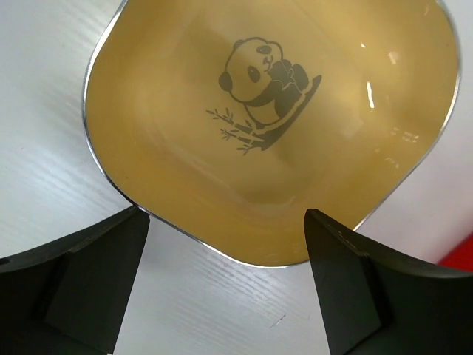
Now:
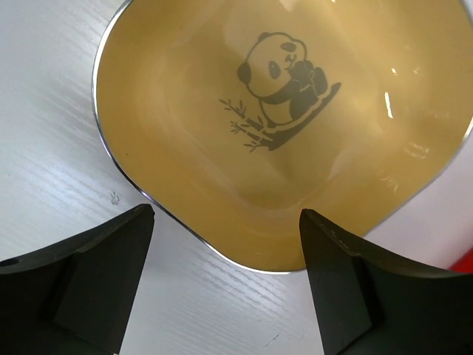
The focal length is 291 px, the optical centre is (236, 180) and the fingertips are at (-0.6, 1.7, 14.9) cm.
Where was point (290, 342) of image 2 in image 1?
[296, 322]
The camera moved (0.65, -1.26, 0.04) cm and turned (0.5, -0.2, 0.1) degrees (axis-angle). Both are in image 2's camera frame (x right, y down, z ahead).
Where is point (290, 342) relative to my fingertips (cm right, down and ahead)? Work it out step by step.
Match in image 1: (296, 322)
Lens distortion: small
Corrected for the turn = (296, 322) rotated by (-0.5, 0.2, -0.1) degrees = (298, 325)
Disparity in y = 325 − 342 = -17 px
Pixels from centre = 325 − 180 = 145 px
Depth = (focal length × move down − pixels from centre × move ahead) ÷ disparity = (291 × (-1.26) − 145 × 0.04) ÷ (-17) = (-366.66 − 5.8) ÷ (-17) = -372.46 ÷ (-17) = 21.9 cm
Right of the camera = (x − centre x) × depth ÷ focal length = (290 − 236) × 21.9 ÷ 291 = 4.1 cm
Down from the camera = (y − centre y) × depth ÷ focal length = (342 − 180) × 21.9 ÷ 291 = 12.2 cm
From the fingertips = (right, down, depth) − fingertips = (4.1, 12.2, 21.9) − (-0.6, 1.7, 14.9) = (4.7, 10.5, 7.0) cm
If I closed now, would that point be between the fingertips? no
